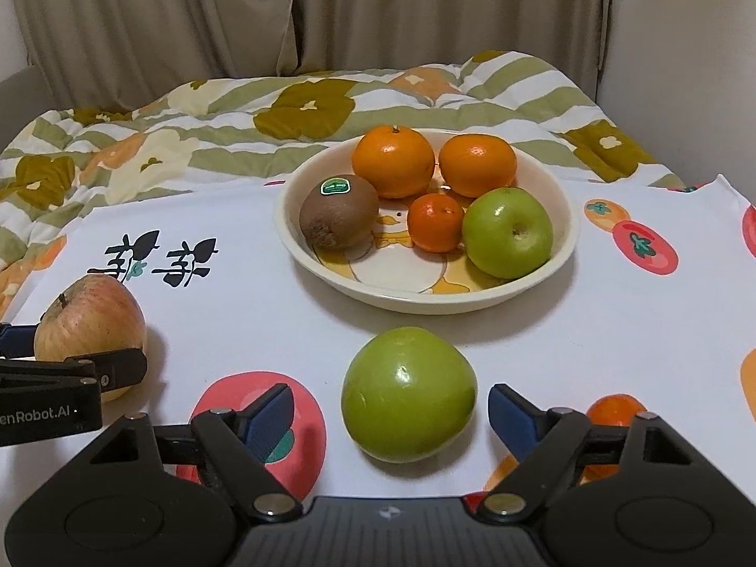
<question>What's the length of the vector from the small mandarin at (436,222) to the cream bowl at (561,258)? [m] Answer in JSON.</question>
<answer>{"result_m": 0.075}</answer>
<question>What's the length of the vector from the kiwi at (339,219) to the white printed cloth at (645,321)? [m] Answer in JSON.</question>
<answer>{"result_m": 0.202}</answer>
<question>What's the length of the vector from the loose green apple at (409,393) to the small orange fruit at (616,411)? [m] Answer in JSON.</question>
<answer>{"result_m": 0.094}</answer>
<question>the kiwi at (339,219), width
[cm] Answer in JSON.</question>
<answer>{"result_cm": 4.7}</answer>
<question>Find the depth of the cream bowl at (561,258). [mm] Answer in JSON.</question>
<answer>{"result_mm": 198}</answer>
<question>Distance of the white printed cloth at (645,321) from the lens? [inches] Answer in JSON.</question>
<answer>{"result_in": 8.2}</answer>
